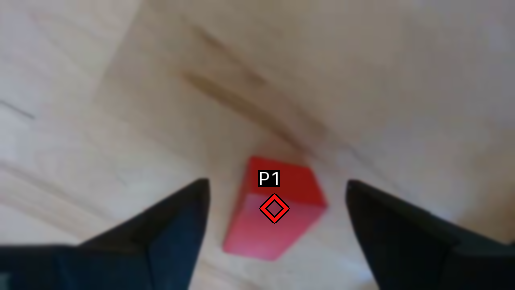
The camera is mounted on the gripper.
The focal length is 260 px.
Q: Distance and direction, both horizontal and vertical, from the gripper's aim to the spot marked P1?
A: 0.1in left; 0.2in down
